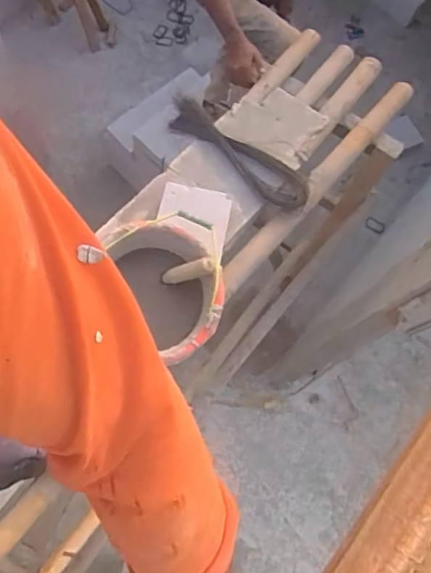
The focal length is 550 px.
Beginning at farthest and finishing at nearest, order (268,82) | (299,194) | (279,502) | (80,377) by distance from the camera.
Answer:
(279,502)
(268,82)
(299,194)
(80,377)

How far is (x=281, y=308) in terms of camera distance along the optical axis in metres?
1.761

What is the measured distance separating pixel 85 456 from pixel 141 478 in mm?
47

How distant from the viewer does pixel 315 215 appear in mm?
2326

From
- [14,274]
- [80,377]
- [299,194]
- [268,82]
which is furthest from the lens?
[268,82]

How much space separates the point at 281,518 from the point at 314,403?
0.526 metres

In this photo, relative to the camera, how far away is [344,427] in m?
2.692

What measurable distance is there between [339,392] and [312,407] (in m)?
0.149

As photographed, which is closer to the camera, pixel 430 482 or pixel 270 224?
pixel 430 482

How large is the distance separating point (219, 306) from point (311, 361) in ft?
5.376

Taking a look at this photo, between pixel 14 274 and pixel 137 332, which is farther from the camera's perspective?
pixel 137 332

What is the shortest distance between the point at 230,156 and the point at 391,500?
39.01 inches

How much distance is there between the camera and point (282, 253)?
2435mm

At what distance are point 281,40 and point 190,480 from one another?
5.017ft

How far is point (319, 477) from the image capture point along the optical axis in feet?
8.572

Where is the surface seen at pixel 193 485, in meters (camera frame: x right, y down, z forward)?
(-0.014, 0.114, 0.335)

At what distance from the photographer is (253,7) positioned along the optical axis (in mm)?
1661

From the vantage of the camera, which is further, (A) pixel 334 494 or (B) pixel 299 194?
(A) pixel 334 494

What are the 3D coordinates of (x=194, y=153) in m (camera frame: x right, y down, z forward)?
(-0.059, -0.353, 1.407)

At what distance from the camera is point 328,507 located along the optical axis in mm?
2573

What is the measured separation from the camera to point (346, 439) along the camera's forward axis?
2670mm

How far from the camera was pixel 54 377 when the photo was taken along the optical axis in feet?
0.754

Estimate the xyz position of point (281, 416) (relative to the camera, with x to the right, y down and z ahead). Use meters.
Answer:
(0.299, 0.599, 2.718)
